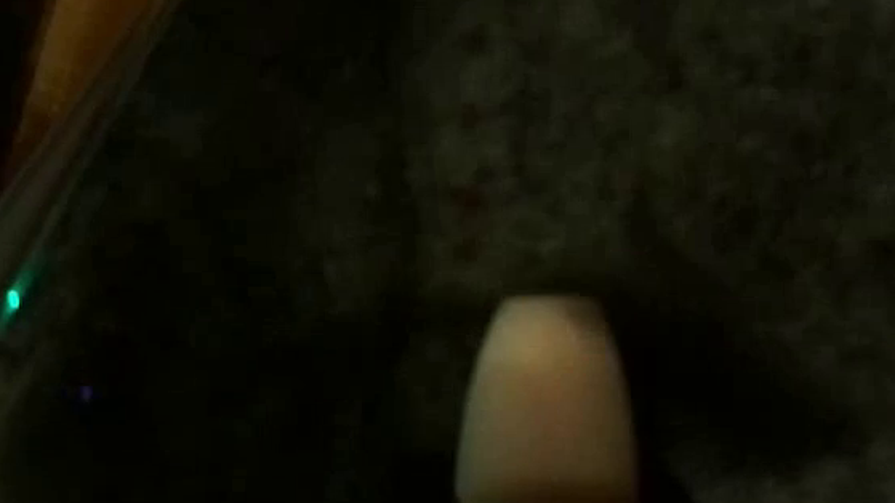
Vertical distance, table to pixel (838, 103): 0.00 m
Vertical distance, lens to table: 0.18 m
